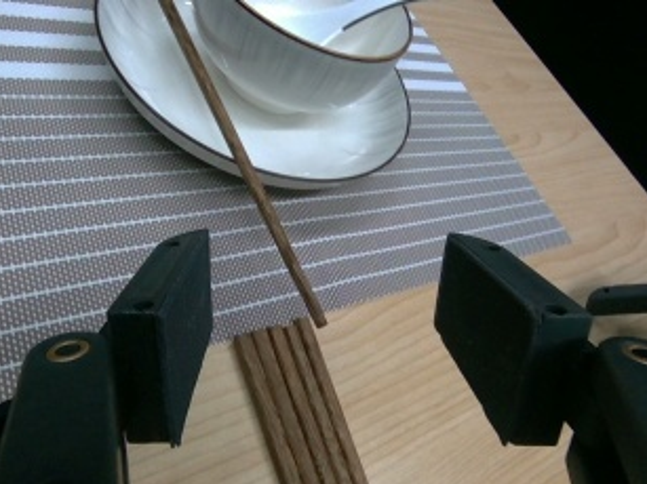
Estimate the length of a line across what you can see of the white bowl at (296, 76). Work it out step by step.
Actual size ≈ 9.3 cm
Edge pixels: (209, 56), (401, 56)
Size in the image = 401 − 209 = 192 px
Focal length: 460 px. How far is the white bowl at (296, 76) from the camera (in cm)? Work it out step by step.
Depth = focal length × actual size / size in the image = 460 × 9.3 / 192 = 22.3 cm
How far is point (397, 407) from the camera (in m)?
0.209
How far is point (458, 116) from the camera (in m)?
0.361
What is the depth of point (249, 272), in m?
0.213
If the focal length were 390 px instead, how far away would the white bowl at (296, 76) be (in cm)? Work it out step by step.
Depth = focal length × actual size / size in the image = 390 × 9.3 / 192 = 18.9 cm
